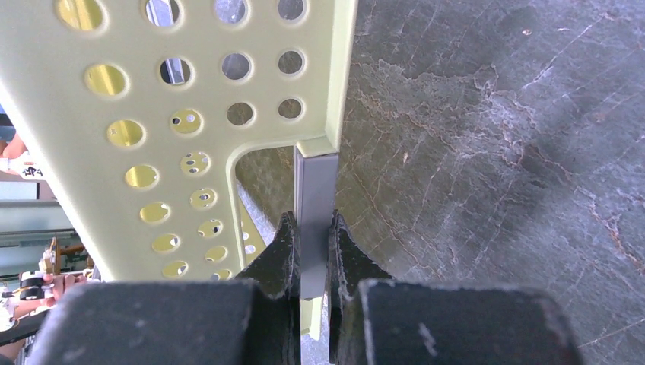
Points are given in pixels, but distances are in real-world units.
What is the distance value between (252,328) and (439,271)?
0.141 meters

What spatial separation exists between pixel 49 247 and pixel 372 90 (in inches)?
215.61

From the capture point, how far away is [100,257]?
10.5 cm

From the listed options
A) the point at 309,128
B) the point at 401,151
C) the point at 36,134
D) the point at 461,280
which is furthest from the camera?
the point at 401,151

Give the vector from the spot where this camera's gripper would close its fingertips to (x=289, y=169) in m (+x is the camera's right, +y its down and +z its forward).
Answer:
(-0.023, -0.028, 0.105)

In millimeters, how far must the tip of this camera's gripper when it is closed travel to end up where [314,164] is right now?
45

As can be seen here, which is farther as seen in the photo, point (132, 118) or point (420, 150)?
point (420, 150)

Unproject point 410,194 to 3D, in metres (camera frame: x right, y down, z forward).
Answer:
(0.047, 0.006, 0.172)

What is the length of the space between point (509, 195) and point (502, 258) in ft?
0.088

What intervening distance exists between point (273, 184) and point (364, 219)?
10.2 cm

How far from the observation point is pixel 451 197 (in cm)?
15.5

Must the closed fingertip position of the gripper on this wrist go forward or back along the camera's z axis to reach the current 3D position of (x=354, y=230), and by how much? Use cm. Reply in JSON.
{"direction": "forward", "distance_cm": 5.2}

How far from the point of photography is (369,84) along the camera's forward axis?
196 mm

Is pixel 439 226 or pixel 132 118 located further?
pixel 439 226

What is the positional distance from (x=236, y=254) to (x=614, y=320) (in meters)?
0.135

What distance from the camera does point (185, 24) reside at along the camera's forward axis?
80mm

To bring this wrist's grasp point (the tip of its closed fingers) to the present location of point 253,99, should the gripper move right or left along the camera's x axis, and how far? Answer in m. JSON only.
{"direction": "left", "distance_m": 0.019}

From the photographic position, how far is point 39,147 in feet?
0.262

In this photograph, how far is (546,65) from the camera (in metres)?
0.127

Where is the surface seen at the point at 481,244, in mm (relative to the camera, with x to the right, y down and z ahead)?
(70, 27, 144)

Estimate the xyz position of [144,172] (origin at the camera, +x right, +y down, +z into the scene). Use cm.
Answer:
(-5.3, -0.3, 9.9)

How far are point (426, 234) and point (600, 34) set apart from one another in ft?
0.338

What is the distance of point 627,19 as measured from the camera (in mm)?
110

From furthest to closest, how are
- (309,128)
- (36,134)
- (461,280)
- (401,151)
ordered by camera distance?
(401,151) > (461,280) > (309,128) > (36,134)

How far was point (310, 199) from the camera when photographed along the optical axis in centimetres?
11.9

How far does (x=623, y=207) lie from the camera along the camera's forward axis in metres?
0.109
